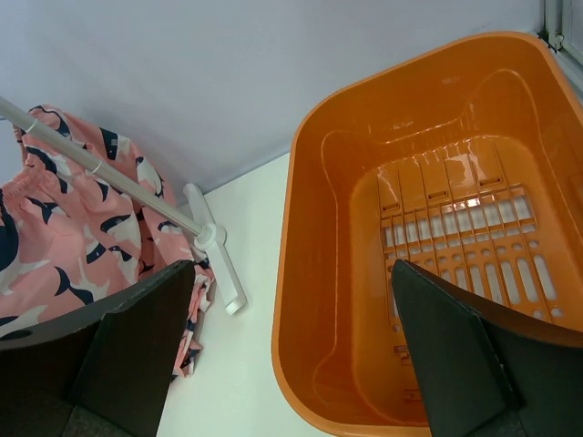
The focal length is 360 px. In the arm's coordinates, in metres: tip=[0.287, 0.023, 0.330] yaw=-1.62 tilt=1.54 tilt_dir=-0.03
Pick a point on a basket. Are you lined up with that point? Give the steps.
Basket: pixel (440, 163)
Going straight down, the gripper lands at: (448, 401)
Offset right in the picture ≈ 0.070 m (measured in the arm's xy plane; from this camera angle, the point appears left of the landing spot)
Offset up in the picture ≈ 0.292 m
Picture right, in the arm's axes = (cos(yaw), sin(yaw)) = (cos(-1.62), sin(-1.62)) = (-0.049, -0.999)
Picture up, in the arm's axes = (-sin(yaw), cos(yaw)) = (0.999, -0.049)
Move = offset right × picture right + offset up × picture up = 0.070 × (-0.049, -0.999) + 0.292 × (0.999, -0.049) = (0.288, -0.084) m
New position = tip + move = (0.287, 0.023) + (0.288, -0.084) = (0.575, -0.061) m
Length of the move = √(0.288² + (-0.084)²) = 0.300 m
Lined up (within 0.02 m)? 0.300 ≥ 0.02, so no
